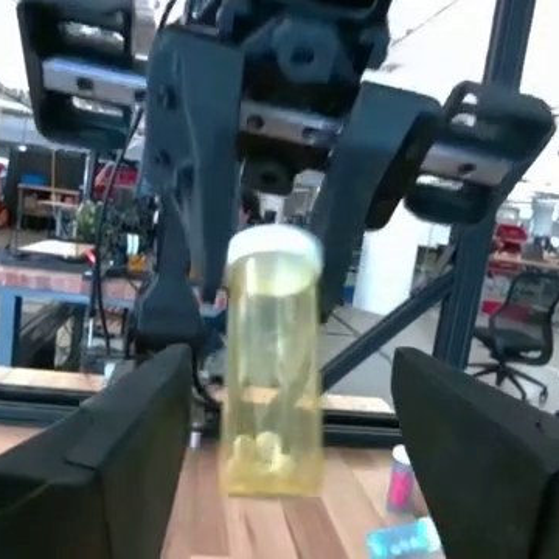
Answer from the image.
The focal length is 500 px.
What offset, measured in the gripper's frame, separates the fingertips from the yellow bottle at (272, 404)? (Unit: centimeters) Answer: left: 0.6 centimeters, down: 1.1 centimeters, forward: 0.4 centimeters
